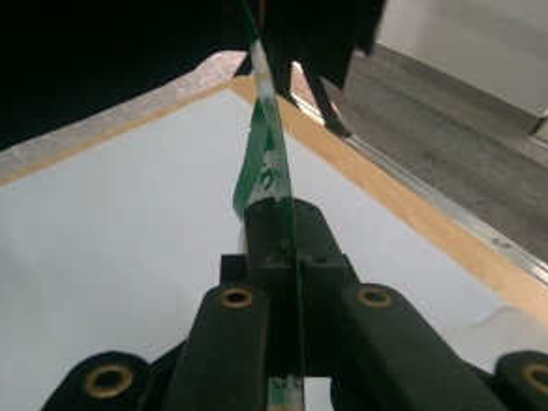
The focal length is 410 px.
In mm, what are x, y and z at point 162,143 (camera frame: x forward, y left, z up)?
(513, 144, 79)

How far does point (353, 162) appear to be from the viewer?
0.528m

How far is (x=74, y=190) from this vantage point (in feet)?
1.497

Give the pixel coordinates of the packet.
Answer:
[265,143]

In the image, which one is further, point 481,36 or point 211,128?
point 481,36

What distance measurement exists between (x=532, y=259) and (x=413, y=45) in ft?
3.259

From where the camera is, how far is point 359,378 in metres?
0.067

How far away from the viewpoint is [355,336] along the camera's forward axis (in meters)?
0.066

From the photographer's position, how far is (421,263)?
0.418m

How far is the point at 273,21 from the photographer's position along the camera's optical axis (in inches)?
56.90

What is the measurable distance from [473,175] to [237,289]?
1.510 metres

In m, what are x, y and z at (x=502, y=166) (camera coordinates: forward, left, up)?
(1.458, -0.778, 0.135)

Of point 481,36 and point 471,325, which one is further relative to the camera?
point 481,36

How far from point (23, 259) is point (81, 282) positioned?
0.235 feet

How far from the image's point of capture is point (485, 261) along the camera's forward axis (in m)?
0.442

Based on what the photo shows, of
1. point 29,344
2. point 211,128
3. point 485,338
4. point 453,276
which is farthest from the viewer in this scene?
point 211,128

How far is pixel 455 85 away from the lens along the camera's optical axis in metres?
1.680

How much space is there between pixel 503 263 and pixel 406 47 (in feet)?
5.078
